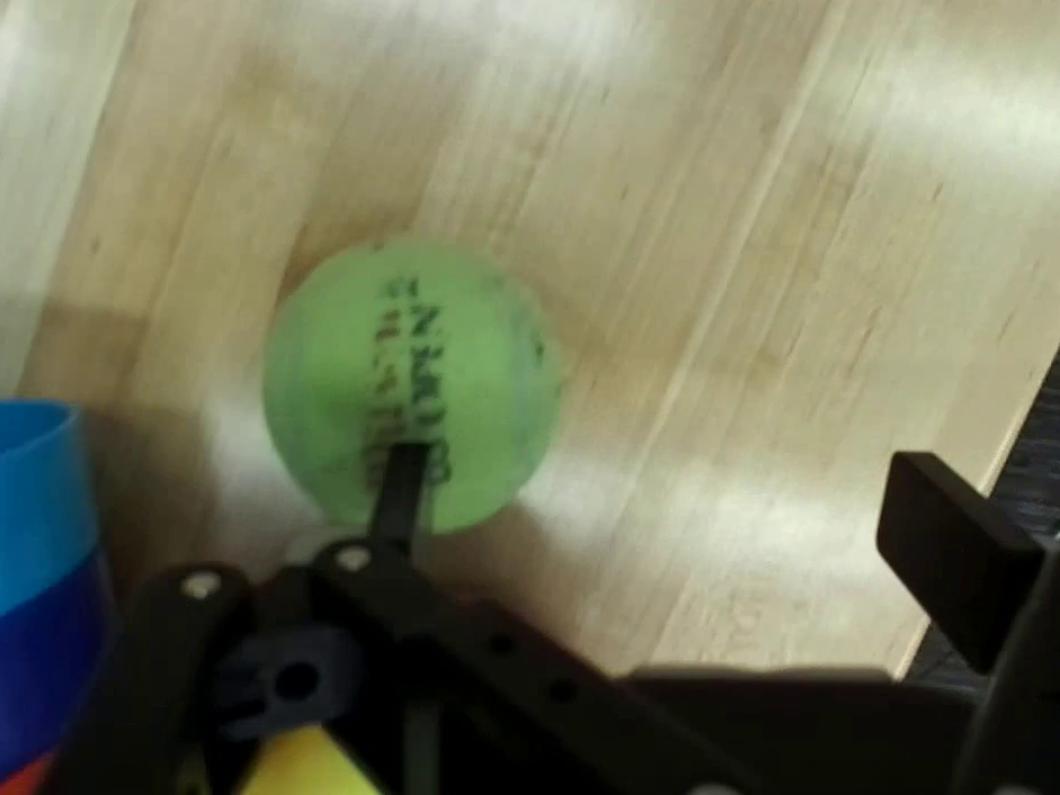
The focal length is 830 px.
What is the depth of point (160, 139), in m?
0.203
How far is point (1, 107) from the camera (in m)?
0.197
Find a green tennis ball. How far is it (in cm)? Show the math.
Location: (407, 351)
Endpoints: (265, 373), (558, 398)
Size in pixels = √((558 - 265)² + (398 - 373)²) = 294 px
True size ≈ 6.2 cm
Depth = focal length · true size / size in pixels = 830 · 6.2 / 294 = 17.5 cm
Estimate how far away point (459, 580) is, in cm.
23.2
